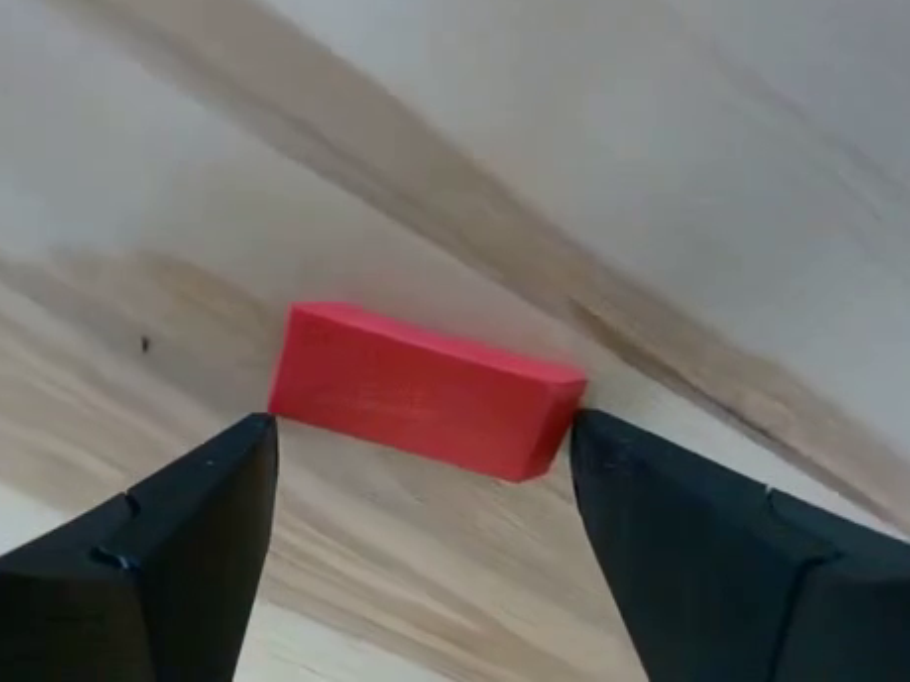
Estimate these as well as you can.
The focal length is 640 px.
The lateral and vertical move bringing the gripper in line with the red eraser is 0.1 centimetres left and 1.2 centimetres up.
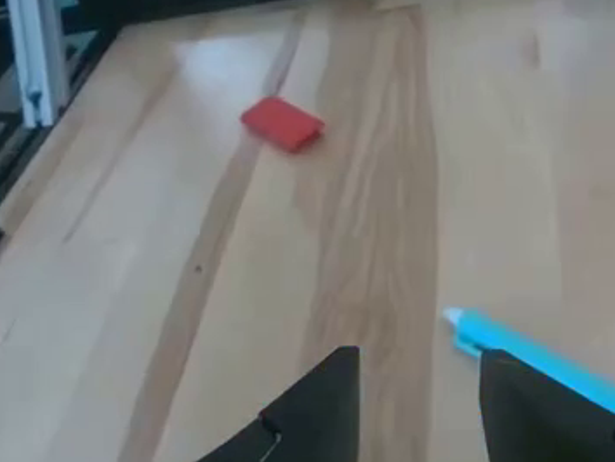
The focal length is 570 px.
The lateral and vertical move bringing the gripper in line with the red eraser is 5.4 centimetres left and 2.7 centimetres up.
